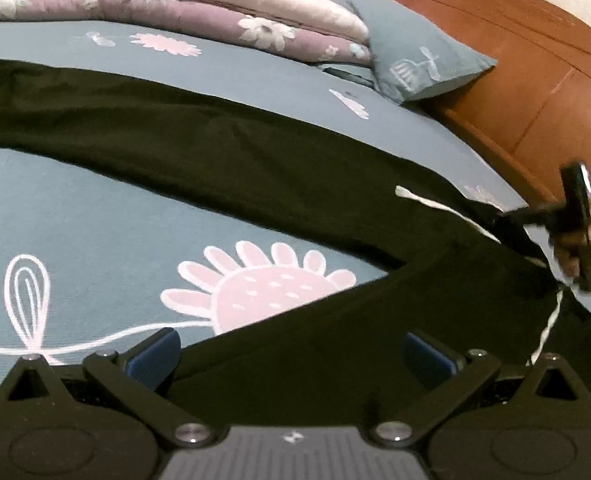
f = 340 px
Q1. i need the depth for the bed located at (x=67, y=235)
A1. 0.173 metres

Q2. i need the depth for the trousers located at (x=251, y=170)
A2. 0.305 metres

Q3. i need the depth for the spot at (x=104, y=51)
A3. 0.421 metres

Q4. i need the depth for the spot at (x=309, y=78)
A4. 0.735 metres

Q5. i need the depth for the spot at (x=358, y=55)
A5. 0.945 metres

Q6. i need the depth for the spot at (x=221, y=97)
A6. 0.424 metres

